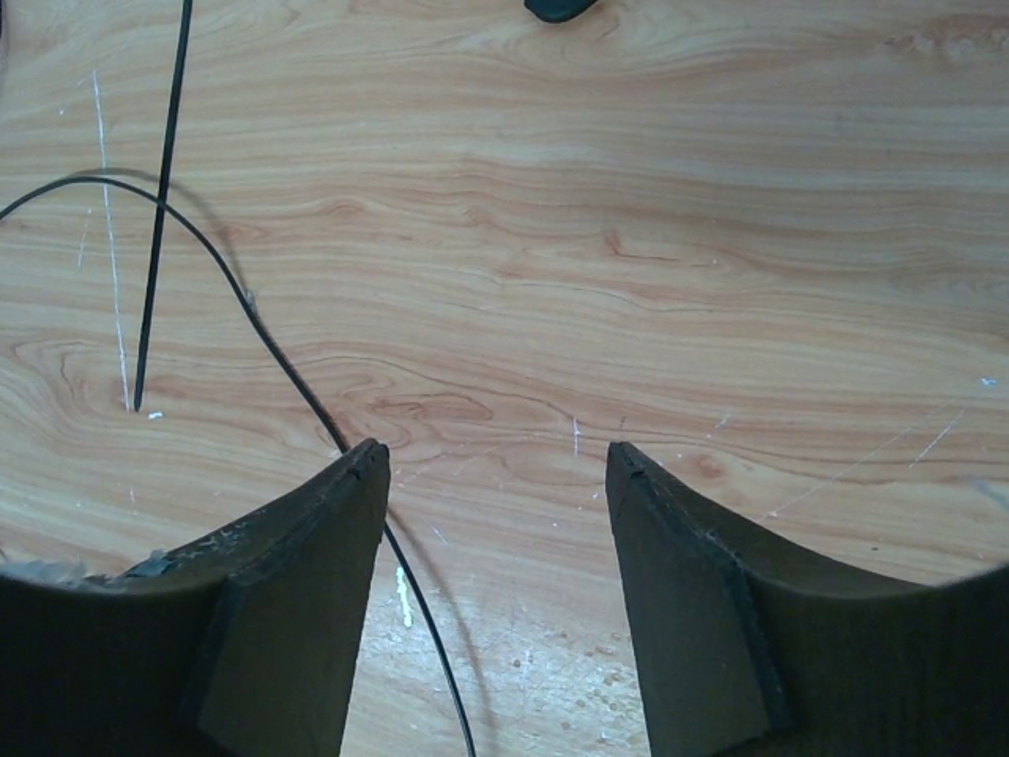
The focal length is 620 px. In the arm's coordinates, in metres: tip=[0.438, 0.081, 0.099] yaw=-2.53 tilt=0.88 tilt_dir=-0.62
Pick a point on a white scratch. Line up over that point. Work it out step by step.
White scratch: at (96, 70)
Going straight down, the gripper lands at: (567, 417)
Gap right in the image ≈ -0.239 m
Gap up in the image ≈ 0.163 m
Image right, in the arm's axes = (cos(yaw), sin(yaw)) = (cos(-2.53), sin(-2.53)) = (-0.819, -0.574)
Image up, in the arm's axes = (-sin(yaw), cos(yaw)) = (0.574, -0.819)
Move = gap right × image right + gap up × image up = -0.239 × (-0.819, -0.574) + 0.163 × (0.574, -0.819) = (0.289, 0.004) m
Target = tip + move = (0.438, 0.081) + (0.289, 0.004) = (0.727, 0.085) m
Distance to move = √(0.289² + 0.004²) = 0.289 m
Lined up before the move (within 0.02 m)? 0.289 ≥ 0.02, so no
